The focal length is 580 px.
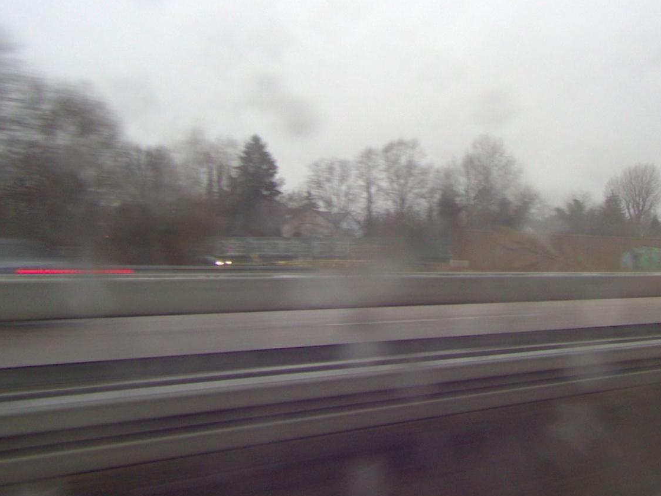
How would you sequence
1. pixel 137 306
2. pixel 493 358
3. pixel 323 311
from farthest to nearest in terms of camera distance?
pixel 493 358
pixel 323 311
pixel 137 306

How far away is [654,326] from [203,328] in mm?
4057

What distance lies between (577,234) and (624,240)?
483cm

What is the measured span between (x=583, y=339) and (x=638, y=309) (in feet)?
2.58

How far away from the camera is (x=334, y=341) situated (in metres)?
4.03

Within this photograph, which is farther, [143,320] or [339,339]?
[339,339]

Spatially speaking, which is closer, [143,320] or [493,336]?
[143,320]

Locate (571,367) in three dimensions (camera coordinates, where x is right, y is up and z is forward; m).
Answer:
(1.72, -0.82, 4.05)

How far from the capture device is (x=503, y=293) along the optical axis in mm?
3973

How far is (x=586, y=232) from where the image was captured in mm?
44316

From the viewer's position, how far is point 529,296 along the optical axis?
409cm

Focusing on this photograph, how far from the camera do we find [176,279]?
296cm

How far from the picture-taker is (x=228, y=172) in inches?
1616

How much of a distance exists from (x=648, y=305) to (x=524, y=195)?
76601 millimetres

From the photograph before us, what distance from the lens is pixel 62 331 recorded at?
2.72 m

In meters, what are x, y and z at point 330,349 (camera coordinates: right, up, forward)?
(0.00, -0.68, 4.04)

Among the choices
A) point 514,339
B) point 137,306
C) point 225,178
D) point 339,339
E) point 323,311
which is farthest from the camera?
point 225,178

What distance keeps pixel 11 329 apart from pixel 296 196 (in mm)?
71923

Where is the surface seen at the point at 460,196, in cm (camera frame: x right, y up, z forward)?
(1743, 659, 7696)

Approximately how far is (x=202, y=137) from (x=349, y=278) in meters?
38.3

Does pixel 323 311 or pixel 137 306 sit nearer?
pixel 137 306

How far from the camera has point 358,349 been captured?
4.13 metres

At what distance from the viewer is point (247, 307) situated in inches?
122
